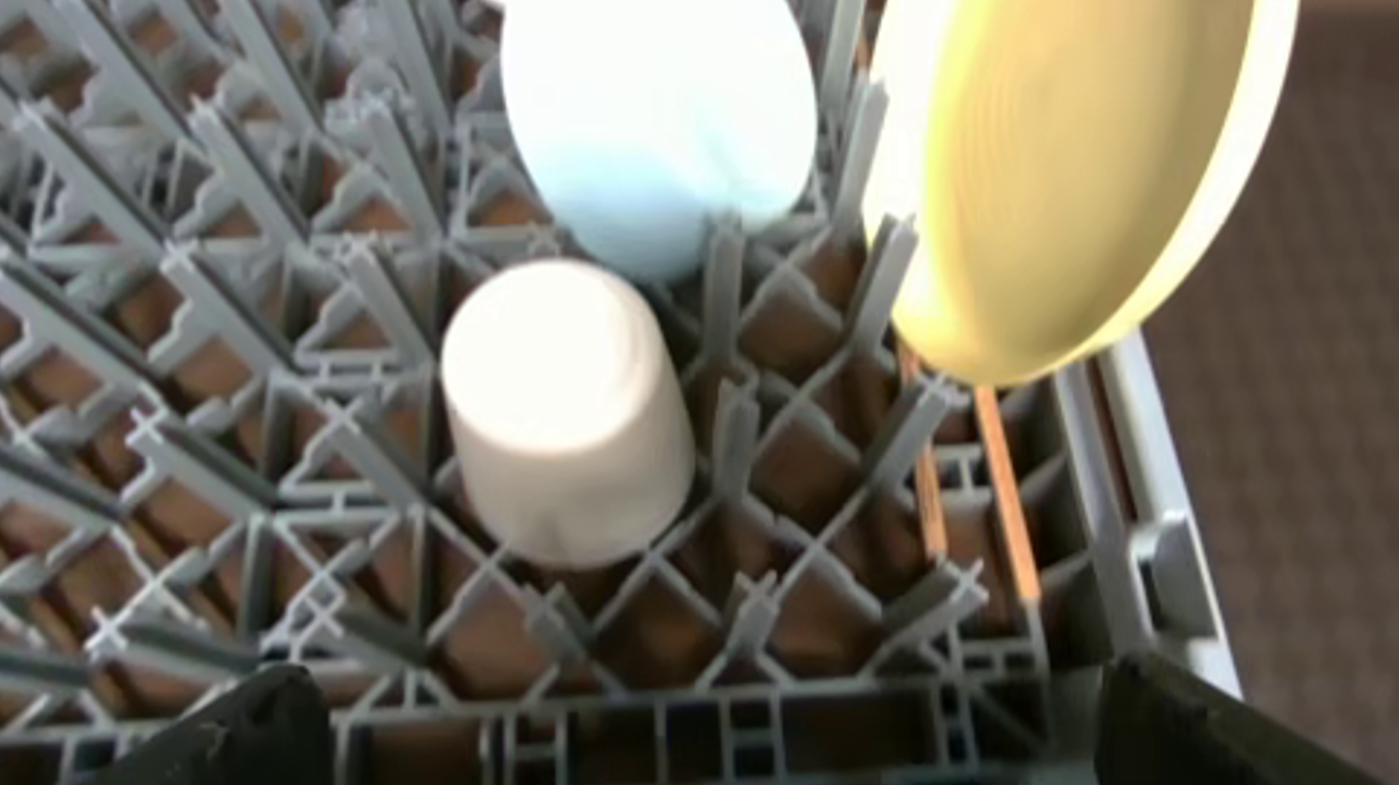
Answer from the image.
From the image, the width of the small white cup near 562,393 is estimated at sixty-one millimetres.
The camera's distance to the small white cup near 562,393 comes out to two hundred thirty-nine millimetres.
